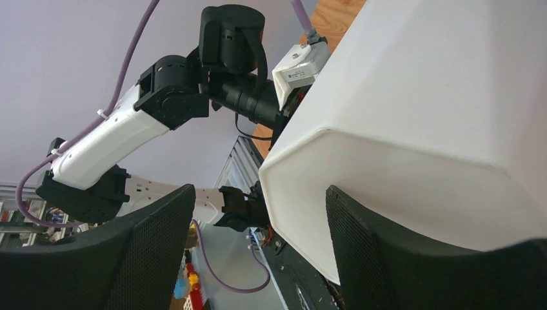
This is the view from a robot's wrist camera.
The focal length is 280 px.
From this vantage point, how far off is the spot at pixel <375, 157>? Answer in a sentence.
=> I'd say 122 mm.
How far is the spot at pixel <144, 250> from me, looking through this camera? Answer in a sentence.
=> That's 89 mm.
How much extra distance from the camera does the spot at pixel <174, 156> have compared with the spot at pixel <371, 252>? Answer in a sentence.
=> My estimate is 777 mm.
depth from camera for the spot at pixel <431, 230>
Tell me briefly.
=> 125 mm.
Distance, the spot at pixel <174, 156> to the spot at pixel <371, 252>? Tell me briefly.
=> ~843 mm
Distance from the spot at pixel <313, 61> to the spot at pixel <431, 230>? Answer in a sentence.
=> It comes to 186 mm.
